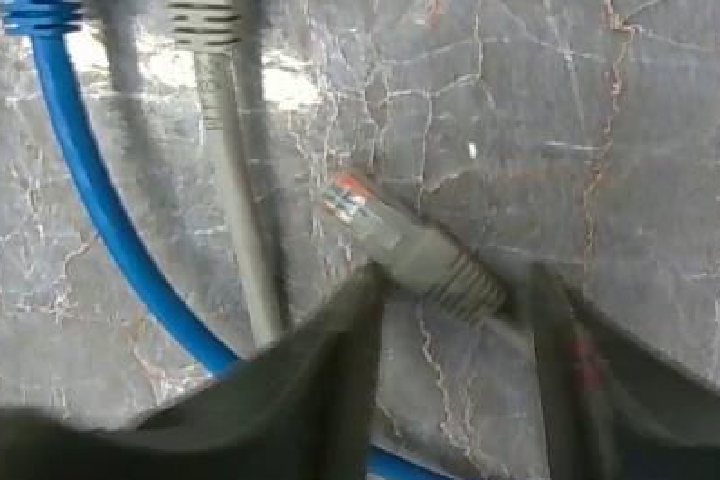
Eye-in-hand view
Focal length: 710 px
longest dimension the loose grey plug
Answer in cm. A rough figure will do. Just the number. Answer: 5
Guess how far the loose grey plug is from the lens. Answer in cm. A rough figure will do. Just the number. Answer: 14
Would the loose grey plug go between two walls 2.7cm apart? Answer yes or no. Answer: yes
